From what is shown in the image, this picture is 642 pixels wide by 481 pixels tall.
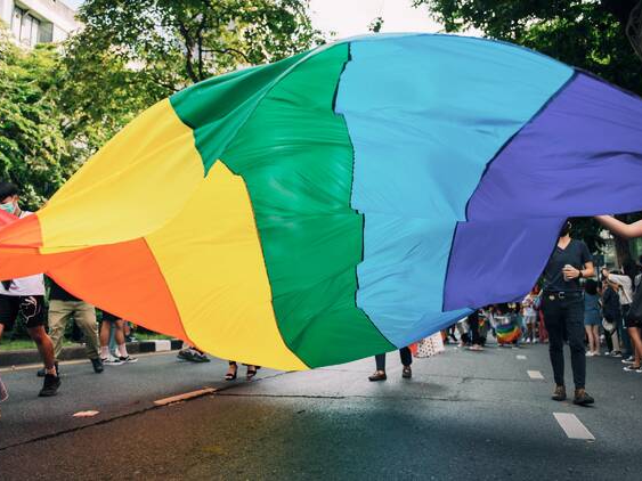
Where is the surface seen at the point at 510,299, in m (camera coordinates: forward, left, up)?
(3.95, -1.22, -0.38)

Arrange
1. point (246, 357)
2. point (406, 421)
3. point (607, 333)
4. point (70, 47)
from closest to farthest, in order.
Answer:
point (246, 357) → point (406, 421) → point (607, 333) → point (70, 47)

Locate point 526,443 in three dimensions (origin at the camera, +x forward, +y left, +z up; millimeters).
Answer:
(4225, -1411, -1402)

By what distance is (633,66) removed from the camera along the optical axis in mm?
15980

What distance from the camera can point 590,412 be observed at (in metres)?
5.63

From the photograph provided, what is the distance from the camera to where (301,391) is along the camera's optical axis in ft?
21.0

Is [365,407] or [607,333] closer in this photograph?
[365,407]

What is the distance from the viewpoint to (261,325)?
13.0 feet

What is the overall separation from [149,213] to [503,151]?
2.05 metres

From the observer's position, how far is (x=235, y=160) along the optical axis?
150 inches

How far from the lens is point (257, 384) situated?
6968 mm

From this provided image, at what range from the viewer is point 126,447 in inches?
153

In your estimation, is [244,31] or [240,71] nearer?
[240,71]

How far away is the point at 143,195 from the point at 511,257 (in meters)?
2.37

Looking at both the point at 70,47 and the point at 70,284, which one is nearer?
the point at 70,284

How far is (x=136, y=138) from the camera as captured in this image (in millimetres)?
3641

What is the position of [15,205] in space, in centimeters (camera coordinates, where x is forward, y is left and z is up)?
(585, 300, 34)

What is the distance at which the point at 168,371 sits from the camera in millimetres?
8170

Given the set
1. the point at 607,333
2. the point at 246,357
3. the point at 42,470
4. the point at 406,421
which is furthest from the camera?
the point at 607,333

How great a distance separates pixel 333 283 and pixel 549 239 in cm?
142

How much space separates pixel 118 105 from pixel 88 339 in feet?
37.3

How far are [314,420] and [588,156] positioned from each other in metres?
2.86

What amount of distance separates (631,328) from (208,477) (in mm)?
9117
